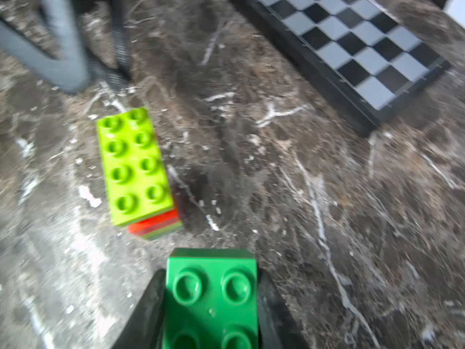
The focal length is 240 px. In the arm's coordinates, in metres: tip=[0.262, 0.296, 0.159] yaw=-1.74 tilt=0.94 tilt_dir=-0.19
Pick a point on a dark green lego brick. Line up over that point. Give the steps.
Dark green lego brick: at (211, 292)
Spot straight below the gripper: (209, 278)
Gap right in the picture: about 0.001 m
Gap up in the picture: about -0.004 m
Picture right, in the arm's axes = (cos(yaw), sin(yaw)) = (cos(-1.74), sin(-1.74)) = (-0.168, -0.986)
Picture up, in the arm's axes = (-sin(yaw), cos(yaw)) = (0.986, -0.168)
Move = gap right * picture right + gap up * picture up = 0.001 * (-0.168, -0.986) + (-0.004) * (0.986, -0.168) = (-0.004, 0.000) m
Target = tip + move = (0.262, 0.296) + (-0.004, 0.000) = (0.258, 0.296) m
Distance to move = sqrt((-0.004)^2 + 0.000^2) = 0.004 m
Lined up before the move (within 0.02 m)? 0.004 < 0.02, so yes
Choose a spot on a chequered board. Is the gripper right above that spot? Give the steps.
Chequered board: at (341, 34)
Spot straight below the gripper: (209, 278)
Gap right in the picture: about 0.174 m
Gap up in the picture: about 0.263 m
Picture right, in the arm's axes = (cos(yaw), sin(yaw)) = (cos(-1.74), sin(-1.74)) = (-0.168, -0.986)
Picture up, in the arm's axes = (-sin(yaw), cos(yaw)) = (0.986, -0.168)
Move = gap right * picture right + gap up * picture up = 0.174 * (-0.168, -0.986) + 0.263 * (0.986, -0.168) = (0.230, -0.216) m
Target = tip + move = (0.262, 0.296) + (0.230, -0.216) = (0.492, 0.080) m
Distance to move = sqrt(0.230^2 + (-0.216)^2) = 0.316 m
Lined up (within 0.02 m)? 0.316 >= 0.02, so no
